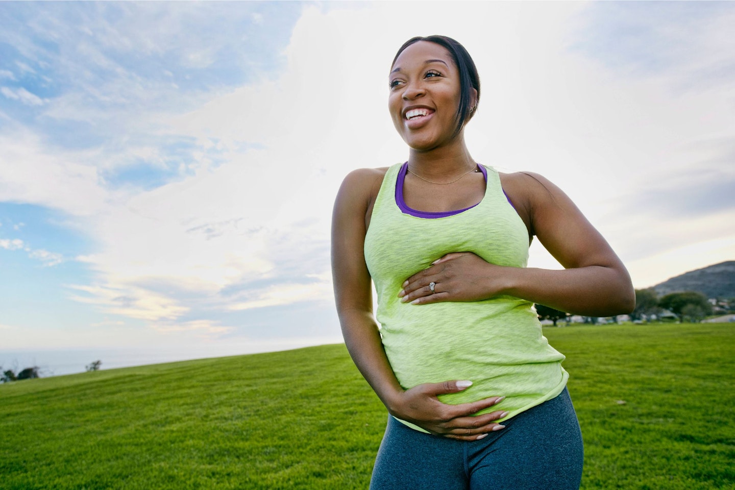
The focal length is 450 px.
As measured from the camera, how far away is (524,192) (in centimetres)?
180

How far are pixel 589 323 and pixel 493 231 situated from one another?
5691 cm

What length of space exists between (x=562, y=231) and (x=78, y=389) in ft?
60.4

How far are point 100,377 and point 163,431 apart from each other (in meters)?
13.3

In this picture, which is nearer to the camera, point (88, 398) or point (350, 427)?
point (350, 427)

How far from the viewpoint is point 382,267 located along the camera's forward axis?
173cm

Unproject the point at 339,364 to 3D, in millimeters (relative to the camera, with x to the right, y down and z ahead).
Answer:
(-979, 4135, 15656)

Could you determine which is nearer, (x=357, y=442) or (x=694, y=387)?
(x=357, y=442)

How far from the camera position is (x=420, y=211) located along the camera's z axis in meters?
1.78

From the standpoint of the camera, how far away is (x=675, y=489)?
16.0 ft

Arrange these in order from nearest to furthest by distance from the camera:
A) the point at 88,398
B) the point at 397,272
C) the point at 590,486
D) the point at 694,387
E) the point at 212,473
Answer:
the point at 397,272, the point at 590,486, the point at 212,473, the point at 694,387, the point at 88,398

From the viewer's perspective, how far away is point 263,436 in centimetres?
754

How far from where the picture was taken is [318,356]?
18.9m

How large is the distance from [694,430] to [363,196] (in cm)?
760

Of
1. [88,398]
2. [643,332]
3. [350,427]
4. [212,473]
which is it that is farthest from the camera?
[643,332]

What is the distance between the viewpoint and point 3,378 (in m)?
28.9

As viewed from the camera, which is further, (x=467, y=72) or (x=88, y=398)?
(x=88, y=398)

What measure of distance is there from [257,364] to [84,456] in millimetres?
10485

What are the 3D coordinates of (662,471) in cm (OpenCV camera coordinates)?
(348, 267, 534)

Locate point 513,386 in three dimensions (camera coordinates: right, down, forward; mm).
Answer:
(483, 467, 1498)

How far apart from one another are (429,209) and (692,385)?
441 inches

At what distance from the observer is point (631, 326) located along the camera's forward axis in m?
32.9

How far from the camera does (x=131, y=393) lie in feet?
44.2
